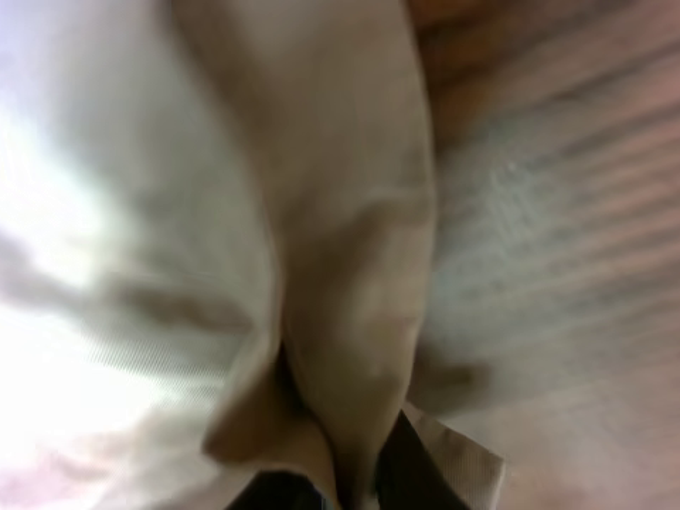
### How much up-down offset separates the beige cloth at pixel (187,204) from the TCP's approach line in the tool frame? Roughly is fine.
Up: 5 cm.

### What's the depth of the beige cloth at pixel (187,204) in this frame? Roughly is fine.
About 8 cm.

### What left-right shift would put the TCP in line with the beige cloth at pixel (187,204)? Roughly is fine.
Left: 3 cm.

